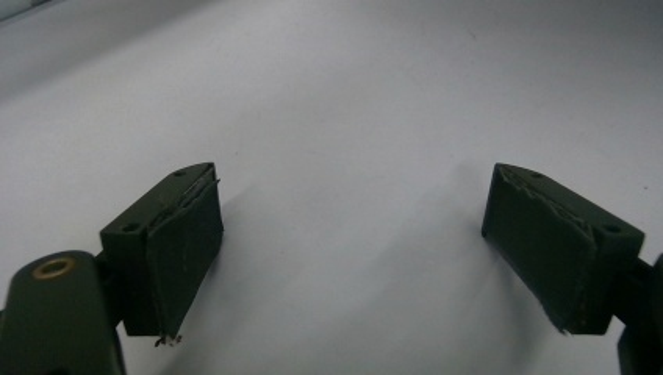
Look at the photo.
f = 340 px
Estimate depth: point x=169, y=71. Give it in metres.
0.131 metres
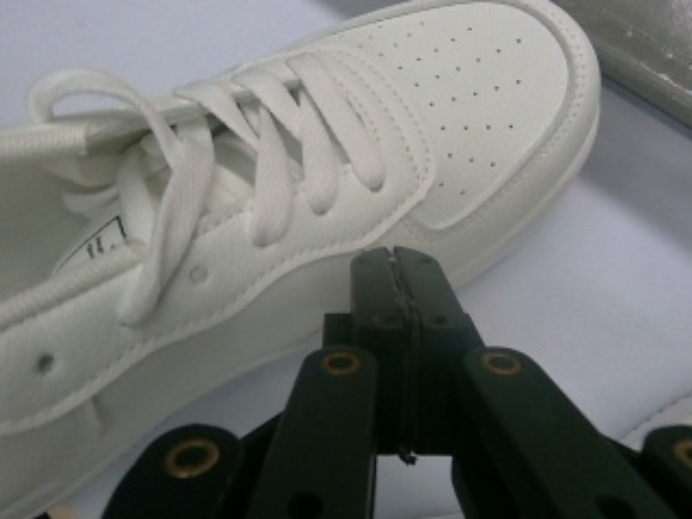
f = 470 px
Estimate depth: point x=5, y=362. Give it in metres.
0.086 metres
